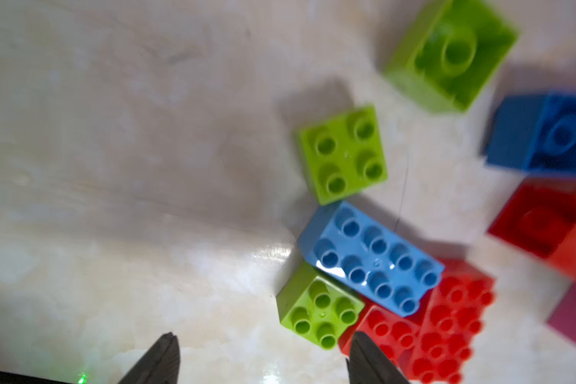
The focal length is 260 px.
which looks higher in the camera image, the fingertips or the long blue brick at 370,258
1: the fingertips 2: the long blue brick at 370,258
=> 2
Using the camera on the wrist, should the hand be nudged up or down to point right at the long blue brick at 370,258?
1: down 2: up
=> 2
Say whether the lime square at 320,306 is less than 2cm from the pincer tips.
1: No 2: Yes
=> 1
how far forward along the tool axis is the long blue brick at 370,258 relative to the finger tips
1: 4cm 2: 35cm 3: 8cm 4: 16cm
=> 1
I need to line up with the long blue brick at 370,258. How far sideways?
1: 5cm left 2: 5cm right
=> 2
